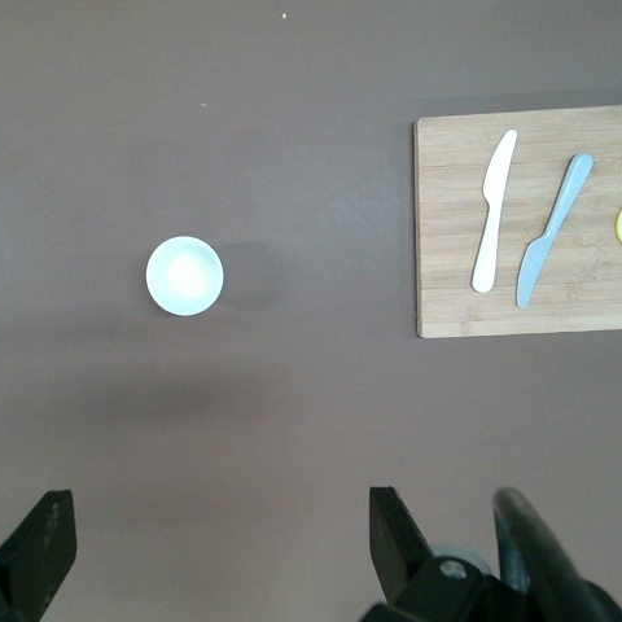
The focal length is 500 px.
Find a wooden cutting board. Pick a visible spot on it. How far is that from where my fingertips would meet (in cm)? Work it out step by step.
Where the fingertips would meet: at (221, 495), depth: about 16.4 cm
Wooden cutting board: at (595, 285), depth: about 54.9 cm
Forward = object depth - fingertip depth = 54.9 - 16.4 = 38.5 cm
Right of the fingertips: about 38.8 cm
Down from the fingertips: about -9.0 cm
Total distance = sqrt(forward^2 + right^2 + down^2) = sqrt(38.5^2 + 38.8^2 + (-9.0)^2) = 55.4 cm
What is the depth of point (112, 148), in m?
0.558
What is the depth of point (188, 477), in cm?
59.9
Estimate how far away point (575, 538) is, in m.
0.594
